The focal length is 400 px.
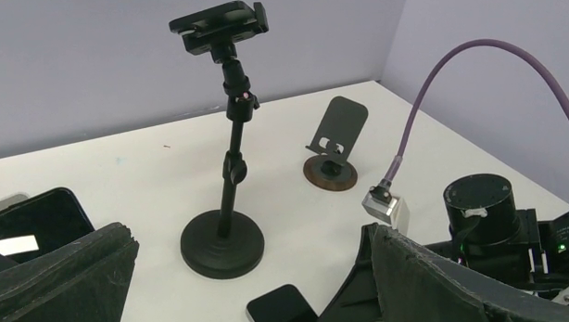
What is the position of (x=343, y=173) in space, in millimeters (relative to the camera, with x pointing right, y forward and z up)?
(98, 688, -21)

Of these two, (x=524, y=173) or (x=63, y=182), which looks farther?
(x=524, y=173)

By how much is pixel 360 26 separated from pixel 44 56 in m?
0.639

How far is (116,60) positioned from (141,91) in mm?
72

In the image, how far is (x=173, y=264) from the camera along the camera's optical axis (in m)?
0.499

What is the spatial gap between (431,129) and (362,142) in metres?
0.183

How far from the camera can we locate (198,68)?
75.1cm

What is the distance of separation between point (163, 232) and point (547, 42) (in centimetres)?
72.9

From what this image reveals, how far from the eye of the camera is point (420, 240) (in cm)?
60.0

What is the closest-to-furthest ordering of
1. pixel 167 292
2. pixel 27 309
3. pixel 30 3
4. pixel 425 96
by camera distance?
pixel 27 309, pixel 167 292, pixel 30 3, pixel 425 96

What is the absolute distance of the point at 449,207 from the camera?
0.360 m

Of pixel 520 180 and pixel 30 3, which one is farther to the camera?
pixel 520 180

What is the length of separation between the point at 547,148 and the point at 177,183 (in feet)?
2.227

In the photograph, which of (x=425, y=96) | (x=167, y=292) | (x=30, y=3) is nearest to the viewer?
(x=167, y=292)

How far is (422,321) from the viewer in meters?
0.099

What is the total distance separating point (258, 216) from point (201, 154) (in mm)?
173

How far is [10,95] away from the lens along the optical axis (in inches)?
23.23

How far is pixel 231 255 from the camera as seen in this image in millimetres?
506

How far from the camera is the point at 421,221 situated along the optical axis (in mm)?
636

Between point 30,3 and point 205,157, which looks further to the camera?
point 205,157

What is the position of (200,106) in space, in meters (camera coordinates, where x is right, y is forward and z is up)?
(-0.168, 0.799, 0.108)

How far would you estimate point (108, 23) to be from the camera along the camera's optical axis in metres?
0.617

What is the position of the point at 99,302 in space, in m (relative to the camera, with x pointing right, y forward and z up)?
(-0.055, 0.113, -0.041)
